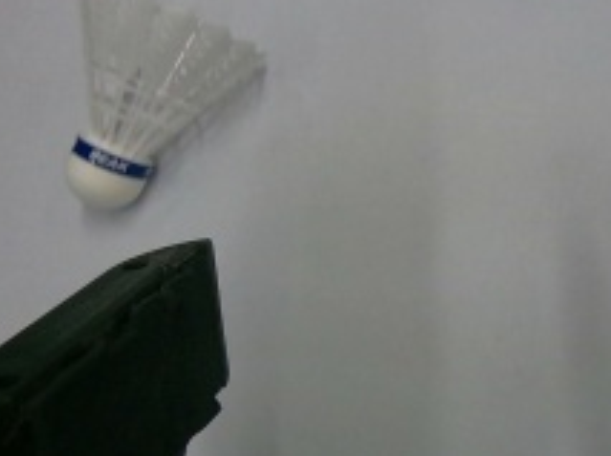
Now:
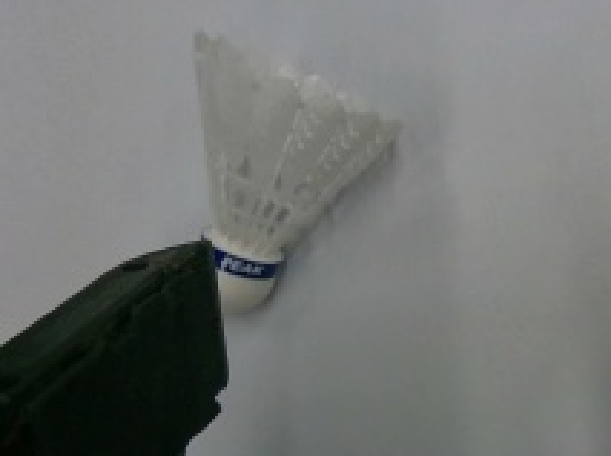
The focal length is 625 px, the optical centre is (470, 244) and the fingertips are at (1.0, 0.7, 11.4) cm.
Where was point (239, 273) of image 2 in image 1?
[107, 167]
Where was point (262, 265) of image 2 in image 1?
[129, 163]
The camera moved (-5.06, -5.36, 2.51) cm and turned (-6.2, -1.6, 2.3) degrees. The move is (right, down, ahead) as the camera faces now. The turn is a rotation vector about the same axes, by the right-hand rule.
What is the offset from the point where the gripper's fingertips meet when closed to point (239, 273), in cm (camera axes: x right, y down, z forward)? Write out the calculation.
Same point in image 1: (107, 167)
Lens distortion: small
With the camera's turn undone = (107, 167) rotated by (6.2, 1.6, -2.3) degrees = (120, 113)
Parallax in y = 113 − 273 = -160 px
Pixels from centre = 113 − 244 = -131 px
Depth = (focal length × move down − pixels from centre × move ahead) ÷ parallax = (625 × (-5.36) − (-131) × 2.51) ÷ (-160) = (-3350 − (-328.81)) ÷ (-160) = -3021.19 ÷ (-160) = 18.9 cm
Right of the camera = (x − centre x) × depth ÷ focal length = (239 − 470) × 18.9 ÷ 625 = -7.0 cm
Down from the camera = (y − centre y) × depth ÷ focal length = (273 − 244) × 18.9 ÷ 625 = 0.9 cm
Offset = (right, down, depth) − fingertips = (-7.0, 0.9, 18.9) − (1.0, 0.7, 11.4) = (-8.0, 0.2, 7.5) cm
If I closed now, would that point be between the fingertips? no
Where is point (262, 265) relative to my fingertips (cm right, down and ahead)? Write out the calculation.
Same point in image 1: (129, 163)
Lens distortion: small
With the camera's turn undone = (129, 163) rotated by (6.2, 1.6, -2.3) degrees = (141, 108)
Parallax in y = 108 − 265 = -157 px
Pixels from centre = 108 − 244 = -136 px
Depth = (focal length × move down − pixels from centre × move ahead) ÷ parallax = (625 × (-5.36) − (-136) × 2.51) ÷ (-157) = (-3350 − (-341.36)) ÷ (-157) = -3008.64 ÷ (-157) = 19.2 cm
Right of the camera = (x − centre x) × depth ÷ focal length = (262 − 470) × 19.2 ÷ 625 = -6.4 cm
Down from the camera = (y − centre y) × depth ÷ focal length = (265 − 244) × 19.2 ÷ 625 = 0.6 cm
Offset = (right, down, depth) − fingertips = (-6.4, 0.6, 19.2) − (1.0, 0.7, 11.4) = (-7.4, -0.1, 7.8) cm
If I closed now, would that point be between the fingertips? no
